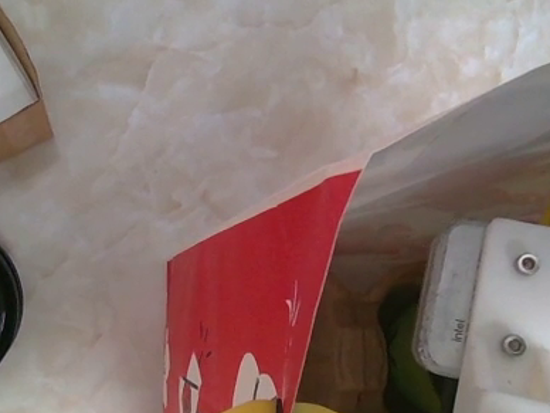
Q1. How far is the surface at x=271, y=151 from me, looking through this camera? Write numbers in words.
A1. thirty-six centimetres

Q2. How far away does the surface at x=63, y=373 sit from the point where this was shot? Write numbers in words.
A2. thirty centimetres

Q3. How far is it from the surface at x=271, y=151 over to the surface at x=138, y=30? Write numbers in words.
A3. eleven centimetres

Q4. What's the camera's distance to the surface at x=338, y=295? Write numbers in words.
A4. thirty-two centimetres

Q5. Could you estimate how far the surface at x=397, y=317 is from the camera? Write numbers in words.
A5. thirty-two centimetres

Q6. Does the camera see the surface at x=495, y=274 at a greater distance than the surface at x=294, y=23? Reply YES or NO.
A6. NO

